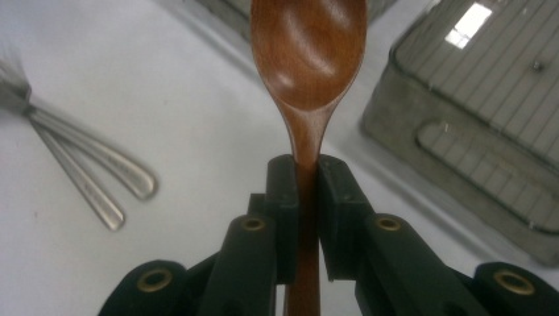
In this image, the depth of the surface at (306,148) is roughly 92 millimetres.
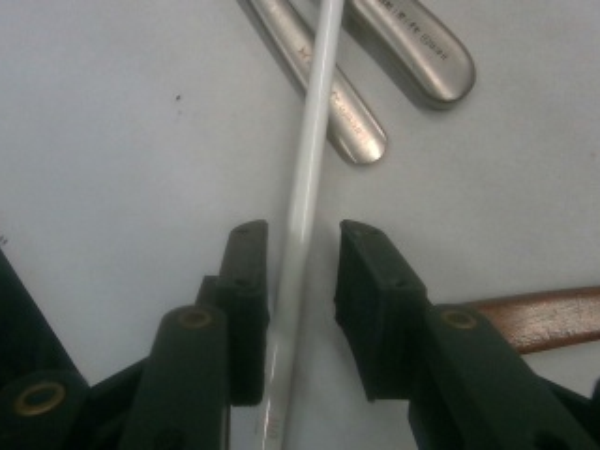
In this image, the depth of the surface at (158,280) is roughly 117 millimetres.
